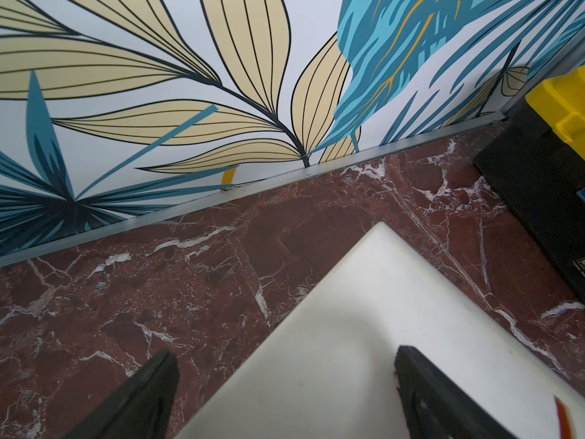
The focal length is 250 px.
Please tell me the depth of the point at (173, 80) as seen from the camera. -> Roughly 24.8 cm.
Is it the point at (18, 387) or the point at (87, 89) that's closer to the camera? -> The point at (87, 89).
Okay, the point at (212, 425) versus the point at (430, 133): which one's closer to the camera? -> The point at (212, 425).
